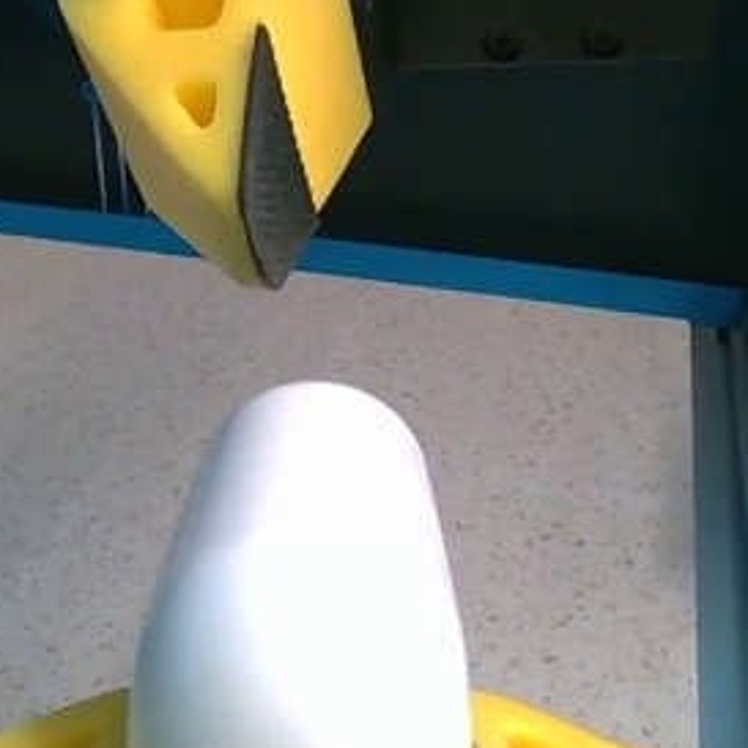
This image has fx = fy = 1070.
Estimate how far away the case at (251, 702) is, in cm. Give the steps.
Physical span: about 2.0 cm
Opposite edges: (130, 702), (469, 702)
Span in pixels = 469 - 130 = 339 px
Depth = focal length * physical span / span in pixels = 1070 * 2.0 / 339 = 6.3 cm
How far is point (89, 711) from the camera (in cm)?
8.1
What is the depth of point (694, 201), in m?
0.698
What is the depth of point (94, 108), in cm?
79.9
